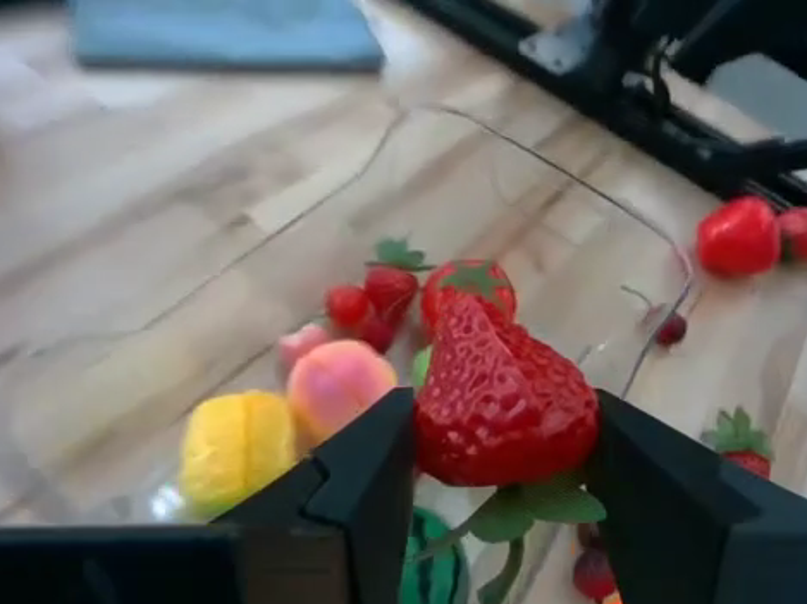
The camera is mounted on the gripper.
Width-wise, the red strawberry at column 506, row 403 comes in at 1.2 in.
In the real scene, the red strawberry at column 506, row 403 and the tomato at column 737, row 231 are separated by 15.4 in, point to point.
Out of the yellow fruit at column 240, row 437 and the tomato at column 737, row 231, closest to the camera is the yellow fruit.
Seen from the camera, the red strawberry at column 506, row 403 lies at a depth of 3.7 in.
